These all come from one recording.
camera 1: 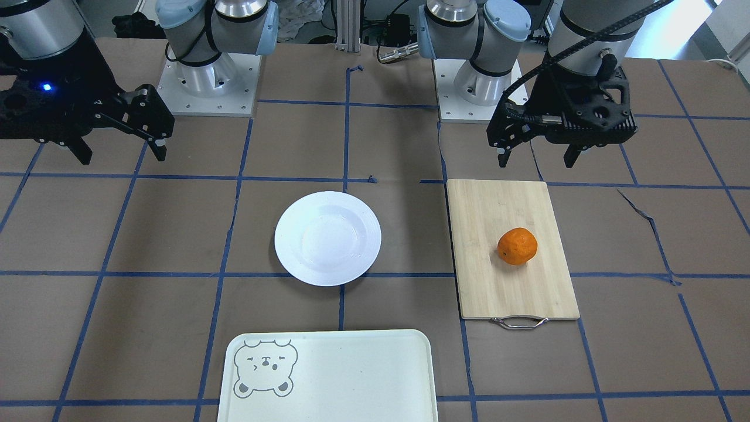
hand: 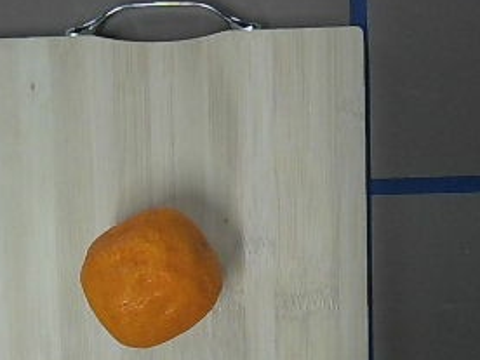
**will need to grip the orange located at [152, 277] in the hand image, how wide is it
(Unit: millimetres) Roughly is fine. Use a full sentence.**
For the orange located at [152, 277] in the hand image, the width is 73 millimeters.

